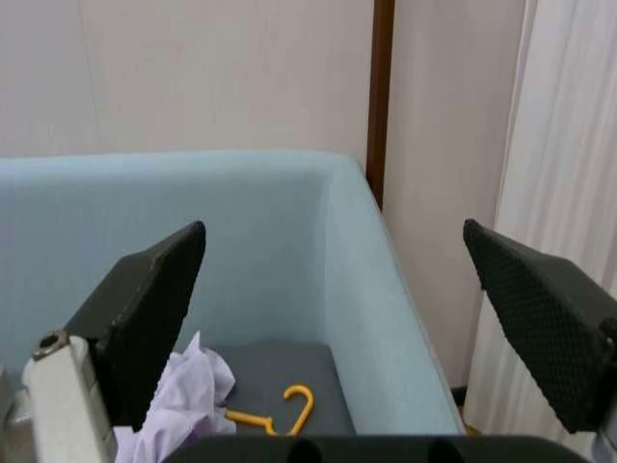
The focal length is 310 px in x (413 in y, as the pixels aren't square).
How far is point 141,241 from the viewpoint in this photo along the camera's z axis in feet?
2.336

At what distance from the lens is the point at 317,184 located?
0.743 meters

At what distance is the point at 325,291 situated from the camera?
2.586 feet

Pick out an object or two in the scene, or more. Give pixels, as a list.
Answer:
- shirt [183, 395]
- hanger [253, 421]

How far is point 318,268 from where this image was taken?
0.782 m
